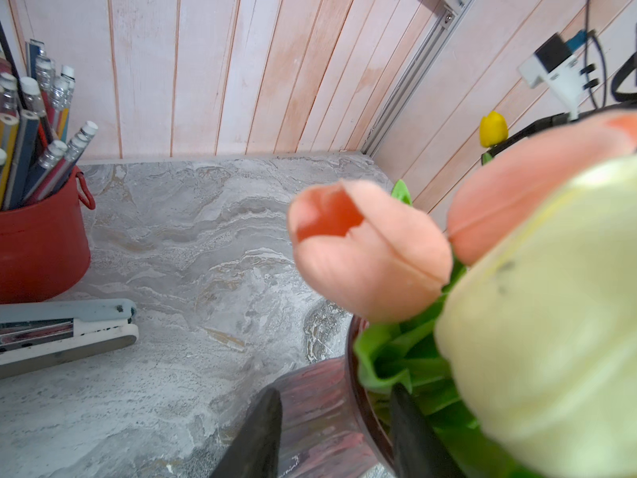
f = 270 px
**Question:** Distance, please: fingertips to the red pencil cup. Roughly is fine.
**Answer:** About 27 centimetres straight-line.

